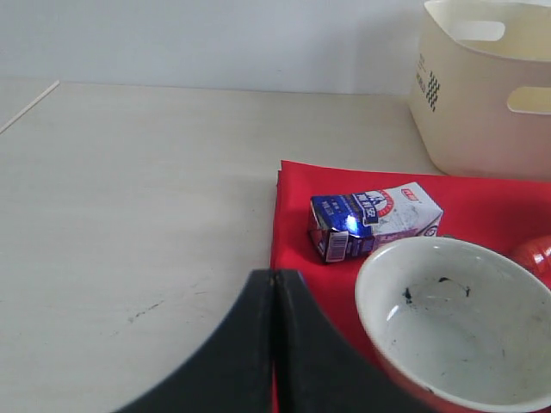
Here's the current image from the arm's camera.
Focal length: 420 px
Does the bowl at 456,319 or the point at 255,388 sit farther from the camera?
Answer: The bowl at 456,319.
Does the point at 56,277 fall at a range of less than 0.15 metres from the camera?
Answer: No.
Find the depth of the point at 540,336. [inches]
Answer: 10.4 inches.
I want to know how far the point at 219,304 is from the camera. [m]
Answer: 0.328 metres.
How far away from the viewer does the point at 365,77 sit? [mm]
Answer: 648 millimetres.
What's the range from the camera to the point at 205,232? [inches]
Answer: 15.5 inches.
